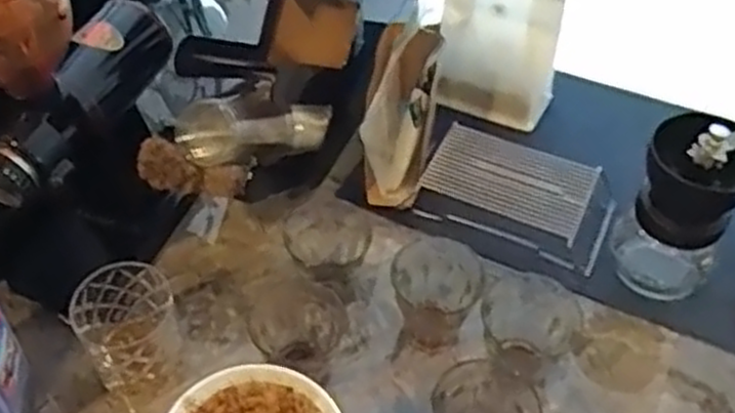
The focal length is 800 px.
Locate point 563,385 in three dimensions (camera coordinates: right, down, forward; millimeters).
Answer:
(164, 152, 707)

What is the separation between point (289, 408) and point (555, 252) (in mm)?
381

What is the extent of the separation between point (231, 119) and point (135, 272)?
0.157 metres

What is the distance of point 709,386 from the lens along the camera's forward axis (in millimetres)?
715

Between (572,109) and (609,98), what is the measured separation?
0.039 m

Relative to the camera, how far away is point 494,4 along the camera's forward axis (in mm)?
853

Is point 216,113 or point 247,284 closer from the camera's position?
point 216,113

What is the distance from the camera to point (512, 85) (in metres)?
0.886

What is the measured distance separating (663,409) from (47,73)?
57.6cm

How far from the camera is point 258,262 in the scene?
31.17 inches

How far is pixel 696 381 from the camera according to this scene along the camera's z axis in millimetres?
716

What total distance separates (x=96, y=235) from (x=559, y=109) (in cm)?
52.2

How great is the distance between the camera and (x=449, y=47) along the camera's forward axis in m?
0.890

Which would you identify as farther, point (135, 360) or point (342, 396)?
point (342, 396)

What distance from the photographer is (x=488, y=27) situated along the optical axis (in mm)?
865

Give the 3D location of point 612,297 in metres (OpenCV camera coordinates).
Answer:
(0.222, 0.083, 0.767)

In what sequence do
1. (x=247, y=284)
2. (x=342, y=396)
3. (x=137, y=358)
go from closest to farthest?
(x=137, y=358), (x=342, y=396), (x=247, y=284)

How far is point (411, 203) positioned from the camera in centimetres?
82.3

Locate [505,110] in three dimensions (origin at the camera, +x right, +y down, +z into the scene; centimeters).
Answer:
(15.0, -10.7, 89.9)

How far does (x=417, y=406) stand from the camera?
27.79 inches

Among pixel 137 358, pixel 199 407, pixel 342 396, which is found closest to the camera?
pixel 199 407

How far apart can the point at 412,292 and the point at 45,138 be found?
1.192ft
